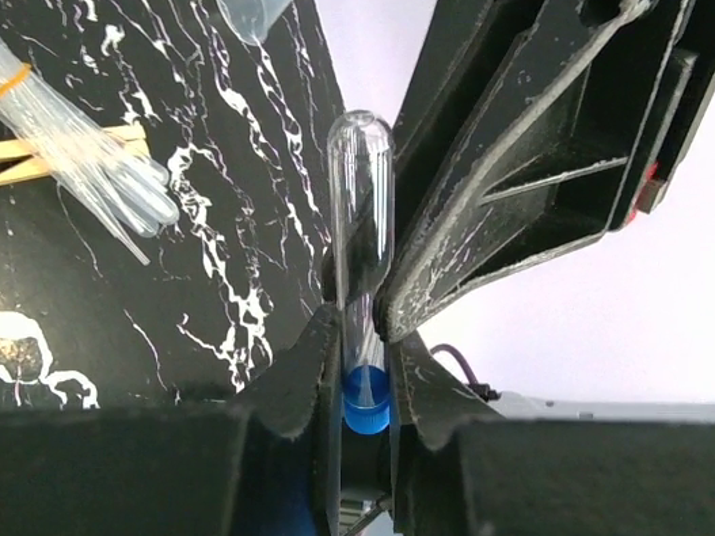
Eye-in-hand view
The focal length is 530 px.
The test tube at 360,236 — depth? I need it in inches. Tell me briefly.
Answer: Its depth is about 4.0 inches.
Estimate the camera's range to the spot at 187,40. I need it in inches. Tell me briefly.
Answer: It's 13.7 inches away.
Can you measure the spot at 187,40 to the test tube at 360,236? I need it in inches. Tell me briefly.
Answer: Around 12.1 inches, point to point.
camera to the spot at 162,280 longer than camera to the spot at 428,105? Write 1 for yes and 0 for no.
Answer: 1
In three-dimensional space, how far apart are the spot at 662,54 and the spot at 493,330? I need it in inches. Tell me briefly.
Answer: Roughly 24.0 inches.
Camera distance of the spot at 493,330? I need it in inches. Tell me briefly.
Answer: It's 27.3 inches away.
